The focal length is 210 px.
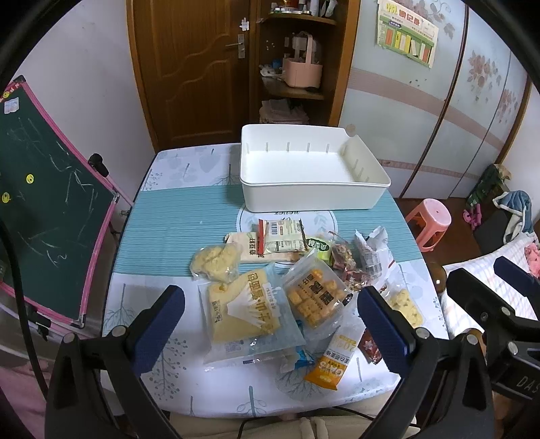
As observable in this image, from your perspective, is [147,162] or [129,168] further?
[147,162]

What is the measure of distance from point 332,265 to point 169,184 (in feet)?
1.400

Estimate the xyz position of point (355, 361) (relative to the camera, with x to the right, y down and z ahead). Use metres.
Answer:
(0.138, 0.209, 0.260)

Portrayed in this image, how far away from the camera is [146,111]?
4.102 ft

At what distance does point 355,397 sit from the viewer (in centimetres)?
21.9

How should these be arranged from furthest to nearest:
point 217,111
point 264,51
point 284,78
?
point 217,111 → point 264,51 → point 284,78

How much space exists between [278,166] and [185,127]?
134.8 centimetres

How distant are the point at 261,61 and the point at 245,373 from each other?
161.0 cm

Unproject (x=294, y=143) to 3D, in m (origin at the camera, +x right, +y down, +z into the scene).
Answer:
(0.074, -0.242, 0.550)

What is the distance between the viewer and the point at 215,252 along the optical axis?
1.079 ft

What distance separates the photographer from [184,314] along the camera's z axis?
0.300 m

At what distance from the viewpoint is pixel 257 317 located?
0.259 m

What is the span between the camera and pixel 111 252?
0.977 meters

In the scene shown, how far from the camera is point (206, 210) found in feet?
1.418

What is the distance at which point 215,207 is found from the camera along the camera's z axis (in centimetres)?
43.9

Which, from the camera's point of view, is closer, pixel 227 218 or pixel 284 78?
pixel 227 218

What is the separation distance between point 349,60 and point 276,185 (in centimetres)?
79.7

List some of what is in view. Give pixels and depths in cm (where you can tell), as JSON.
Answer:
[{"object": "pale yellow cake pack", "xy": [243, 311], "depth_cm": 27.0}, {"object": "green chalkboard", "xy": [44, 203]}, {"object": "table", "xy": [169, 216], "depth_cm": 42.0}, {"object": "empty white bin", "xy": [314, 194], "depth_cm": 39.2}]
